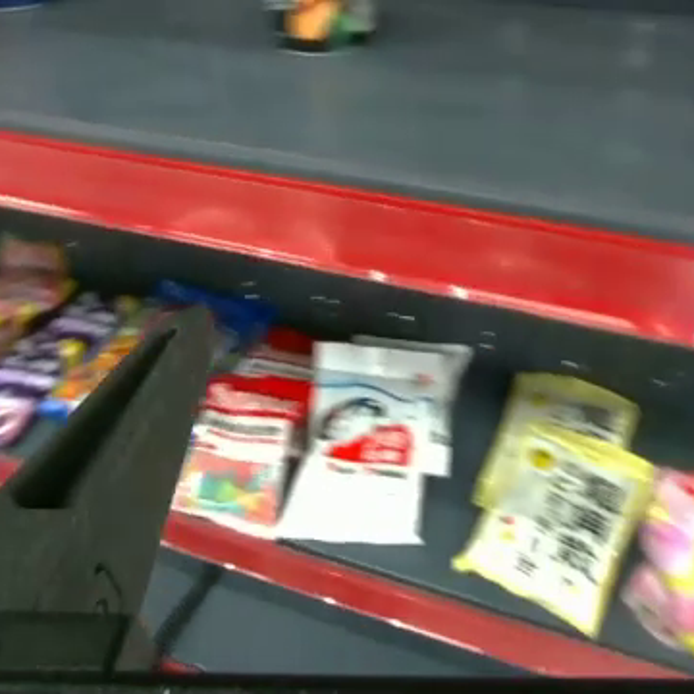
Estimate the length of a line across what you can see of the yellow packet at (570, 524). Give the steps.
Actual size ≈ 12.3 cm
Edges: (501, 490), (624, 551)
Size in the image = √((624 - 501)² + (551 - 490)²) = 137 px
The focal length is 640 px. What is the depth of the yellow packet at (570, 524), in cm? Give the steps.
Depth = focal length × actual size / size in the image = 640 × 12.3 / 137 = 57.5 cm
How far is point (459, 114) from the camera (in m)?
0.34
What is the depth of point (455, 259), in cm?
27.7
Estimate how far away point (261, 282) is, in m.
0.81
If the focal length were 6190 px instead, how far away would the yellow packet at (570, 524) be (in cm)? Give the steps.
Depth = focal length × actual size / size in the image = 6190 × 12.3 / 137 = 555.7 cm
